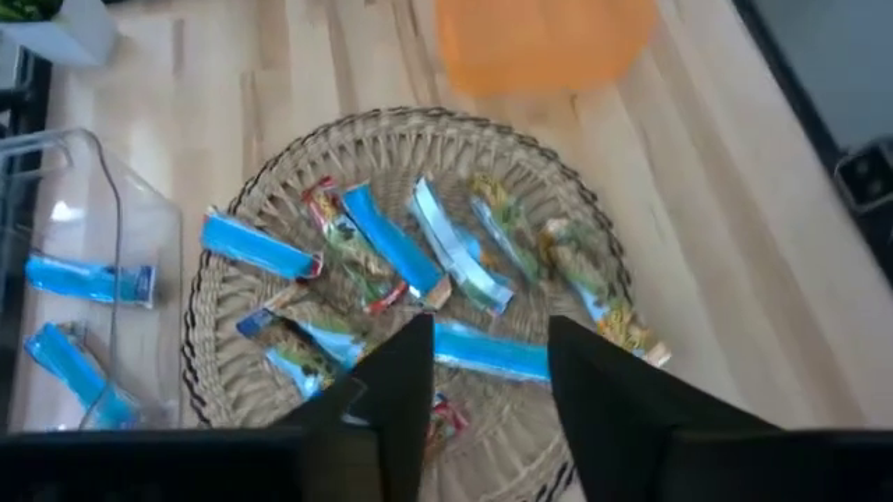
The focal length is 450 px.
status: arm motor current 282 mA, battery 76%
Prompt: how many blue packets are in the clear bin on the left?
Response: two

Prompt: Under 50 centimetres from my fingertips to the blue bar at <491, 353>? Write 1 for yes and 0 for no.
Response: 1

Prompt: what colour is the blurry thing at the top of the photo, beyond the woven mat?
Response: it's orange.

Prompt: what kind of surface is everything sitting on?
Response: it's a light wooden tabletop with visible grain.

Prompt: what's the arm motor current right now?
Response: 282 mA

